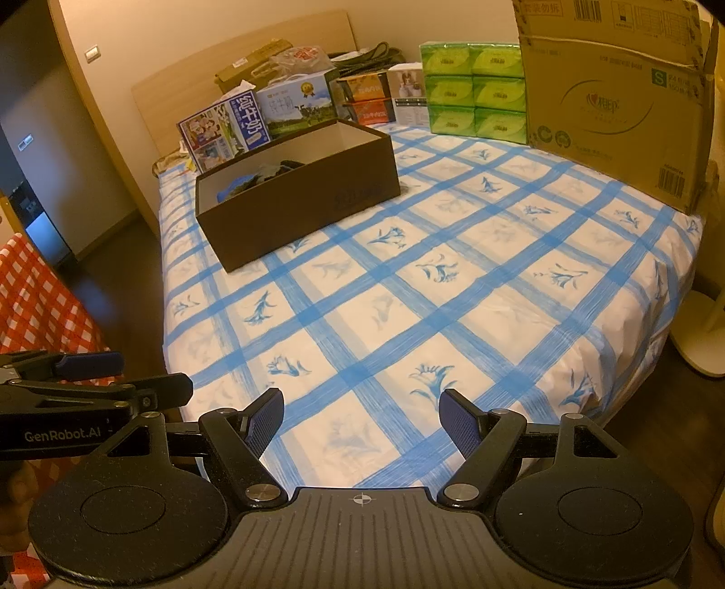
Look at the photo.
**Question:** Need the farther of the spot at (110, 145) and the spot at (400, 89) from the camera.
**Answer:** spot at (110, 145)

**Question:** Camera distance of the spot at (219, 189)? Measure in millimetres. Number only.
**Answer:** 656

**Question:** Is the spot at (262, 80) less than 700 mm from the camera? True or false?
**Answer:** False.

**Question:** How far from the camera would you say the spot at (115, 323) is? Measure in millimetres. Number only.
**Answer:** 1532

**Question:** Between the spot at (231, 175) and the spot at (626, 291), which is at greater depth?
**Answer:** spot at (231, 175)

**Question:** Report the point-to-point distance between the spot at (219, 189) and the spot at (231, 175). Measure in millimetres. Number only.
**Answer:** 40

